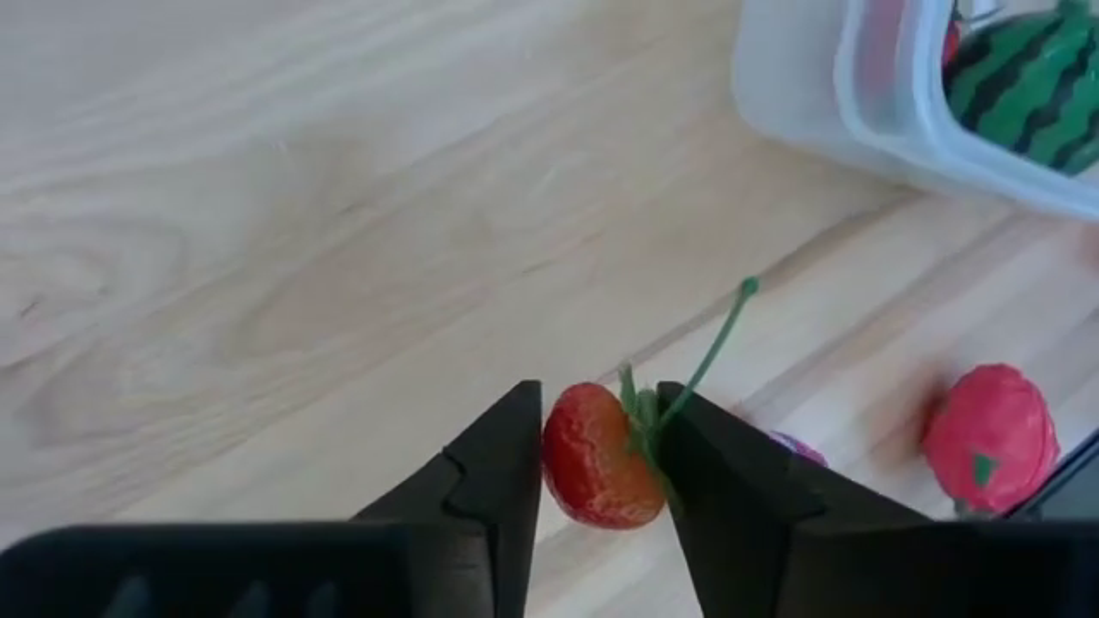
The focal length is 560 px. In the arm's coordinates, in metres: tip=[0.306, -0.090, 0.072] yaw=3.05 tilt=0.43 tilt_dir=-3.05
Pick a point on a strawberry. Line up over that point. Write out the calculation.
Strawberry: pixel (608, 486)
Going straight down, the gripper lands at: (605, 410)
Gap right in the image: about -0.009 m
Gap up in the image: about -0.005 m
Image right, in the arm's axes = (cos(yaw), sin(yaw)) = (cos(3.05), sin(3.05)) = (-0.996, 0.091)
Image up, in the arm's axes = (-sin(yaw), cos(yaw)) = (-0.091, -0.996)
Move = gap right * image right + gap up * image up = -0.009 * (-0.996, 0.091) + (-0.005) * (-0.091, -0.996) = (0.009, 0.004) m
Target = tip + move = (0.306, -0.090) + (0.009, 0.004) = (0.315, -0.086) m
Length of the move = sqrt(0.009^2 + 0.004^2) = 0.010 m
Lined up to begin with (within 0.02 m)? 0.010 < 0.02, so yes
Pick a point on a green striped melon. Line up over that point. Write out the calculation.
Green striped melon: pixel (1020, 78)
Going straight down, the gripper lands at: (605, 410)
Gap right in the image: about 0.165 m
Gap up in the image: about 0.072 m
Image right, in the arm's axes = (cos(yaw), sin(yaw)) = (cos(3.05), sin(3.05)) = (-0.996, 0.091)
Image up, in the arm's axes = (-sin(yaw), cos(yaw)) = (-0.091, -0.996)
Move = gap right * image right + gap up * image up = 0.165 * (-0.996, 0.091) + 0.072 * (-0.091, -0.996) = (-0.171, -0.057) m
Target = tip + move = (0.306, -0.090) + (-0.171, -0.057) = (0.135, -0.147) m
Length of the move = sqrt((-0.171)^2 + (-0.057)^2) = 0.180 m
Lined up to begin with (within 0.02 m)? 0.180 >= 0.02, so no
